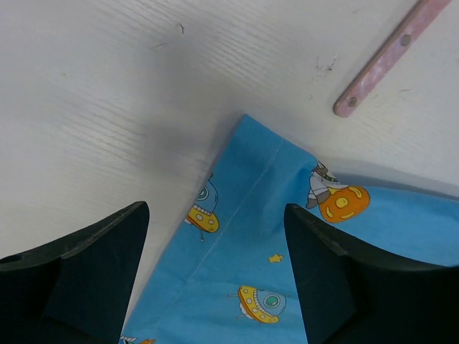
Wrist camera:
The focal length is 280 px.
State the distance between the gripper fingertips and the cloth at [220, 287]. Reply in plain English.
About 11.6 centimetres straight-line.
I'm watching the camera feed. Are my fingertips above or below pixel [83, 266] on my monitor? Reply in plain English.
In the image, the fingertips are above pixel [83, 266].
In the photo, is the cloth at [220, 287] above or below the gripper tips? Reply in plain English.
In the photo, the cloth at [220, 287] is below the gripper tips.
